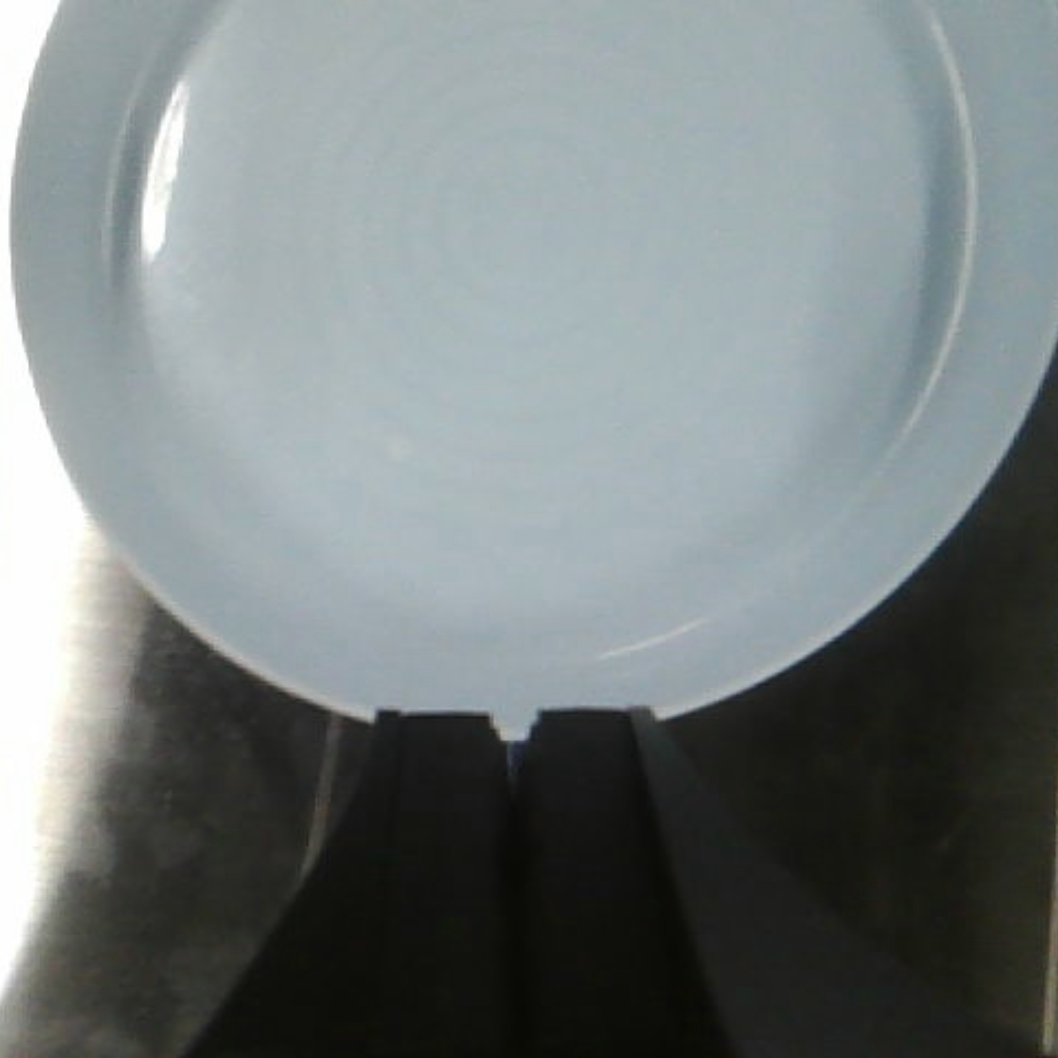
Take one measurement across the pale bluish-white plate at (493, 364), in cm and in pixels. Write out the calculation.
Physical span: about 18.2 cm
Opposite edges: (31, 364), (1045, 364)
Span in pixels = 1045 - 31 = 1014 px
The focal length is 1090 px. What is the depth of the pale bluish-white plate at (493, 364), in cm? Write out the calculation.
Distance = focal length * physical span / span in pixels = 1090 * 18.2 / 1014 = 19.6 cm
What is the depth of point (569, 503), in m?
0.206
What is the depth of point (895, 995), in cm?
6.8
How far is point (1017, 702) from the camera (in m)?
0.208
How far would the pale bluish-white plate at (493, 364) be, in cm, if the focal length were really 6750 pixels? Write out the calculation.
Distance = focal length * physical span / span in pixels = 6750 * 18.2 / 1014 = 121.2 cm
